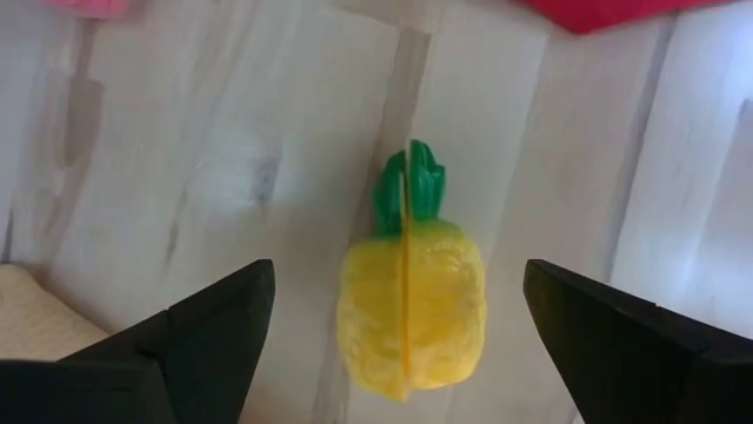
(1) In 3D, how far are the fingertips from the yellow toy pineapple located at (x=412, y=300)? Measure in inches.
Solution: approx 0.3 in
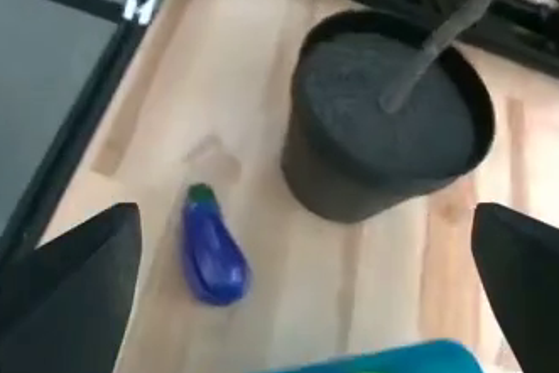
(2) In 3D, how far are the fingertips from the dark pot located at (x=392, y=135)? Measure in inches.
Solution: approx 8.1 in
